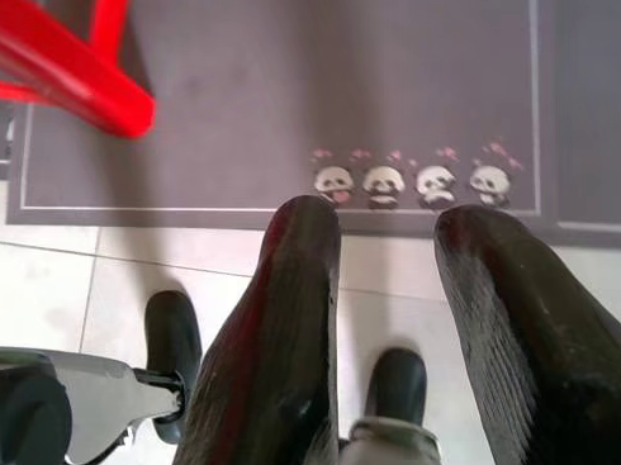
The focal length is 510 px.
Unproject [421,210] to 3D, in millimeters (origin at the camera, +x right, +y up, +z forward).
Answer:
(140, 28, 639)

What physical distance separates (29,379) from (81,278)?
392mm

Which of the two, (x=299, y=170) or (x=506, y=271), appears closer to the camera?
(x=506, y=271)

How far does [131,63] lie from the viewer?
73.3cm

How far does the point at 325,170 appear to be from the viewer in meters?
0.666

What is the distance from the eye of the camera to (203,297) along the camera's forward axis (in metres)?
0.698

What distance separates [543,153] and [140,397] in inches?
21.17

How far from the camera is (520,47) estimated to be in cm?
62.5

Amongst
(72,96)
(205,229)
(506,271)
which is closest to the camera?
(506,271)

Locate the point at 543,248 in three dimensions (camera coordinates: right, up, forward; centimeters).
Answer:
(3.5, -0.2, 7.5)

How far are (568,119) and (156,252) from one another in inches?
22.33

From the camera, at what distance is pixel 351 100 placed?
0.663 metres

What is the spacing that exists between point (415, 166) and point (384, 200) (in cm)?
5.8

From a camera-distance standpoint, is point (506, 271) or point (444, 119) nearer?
point (506, 271)

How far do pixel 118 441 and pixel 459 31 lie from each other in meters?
0.609

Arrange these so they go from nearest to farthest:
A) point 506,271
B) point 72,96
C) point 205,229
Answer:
point 506,271
point 72,96
point 205,229

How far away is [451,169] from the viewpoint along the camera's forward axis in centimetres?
63.2

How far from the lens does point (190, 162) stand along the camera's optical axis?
0.706m

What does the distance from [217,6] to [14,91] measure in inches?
11.17

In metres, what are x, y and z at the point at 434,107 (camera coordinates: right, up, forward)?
(0.159, 0.162, 0.640)

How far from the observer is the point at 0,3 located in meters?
0.483

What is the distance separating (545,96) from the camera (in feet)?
2.018
